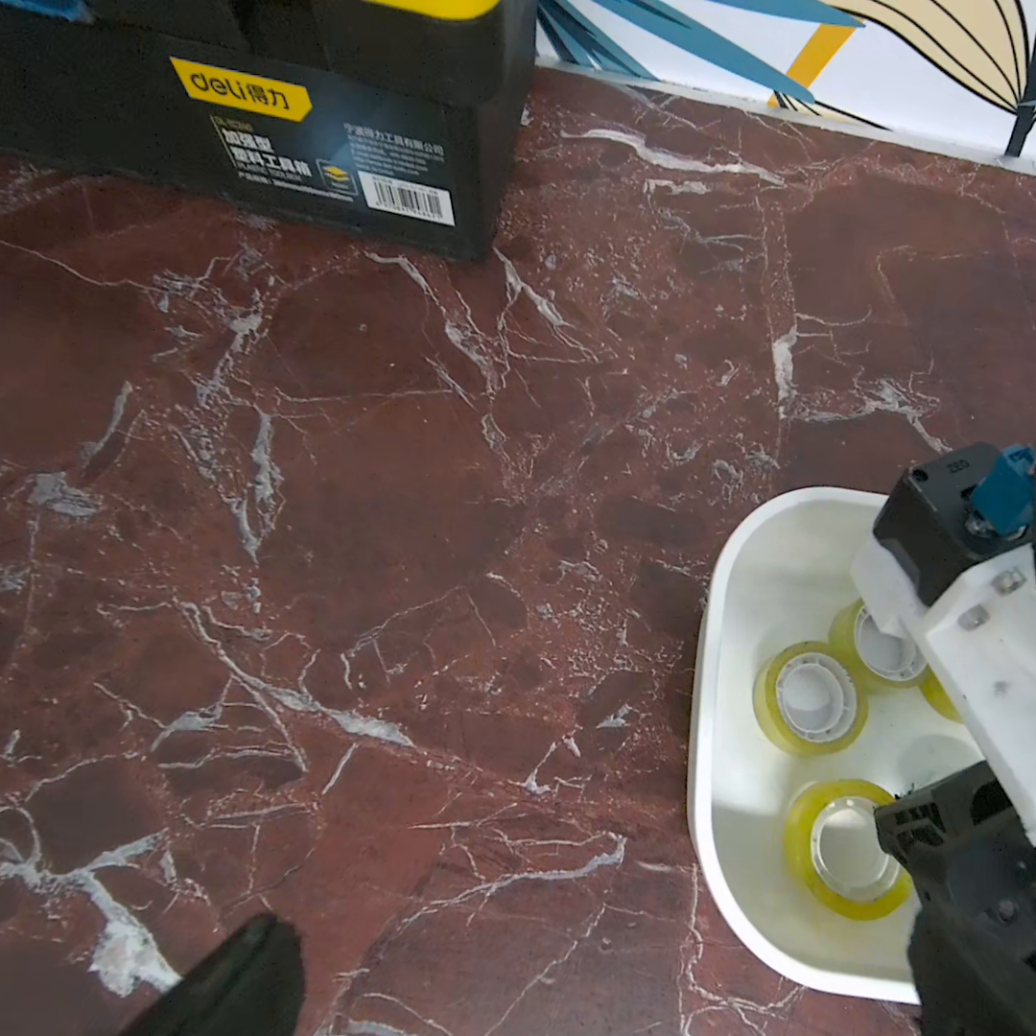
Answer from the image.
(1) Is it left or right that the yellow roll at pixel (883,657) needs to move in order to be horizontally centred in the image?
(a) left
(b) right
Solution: a
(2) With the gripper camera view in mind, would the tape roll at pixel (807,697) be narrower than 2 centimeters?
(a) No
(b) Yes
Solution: a
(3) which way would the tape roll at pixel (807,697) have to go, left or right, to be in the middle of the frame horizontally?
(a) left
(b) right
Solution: a
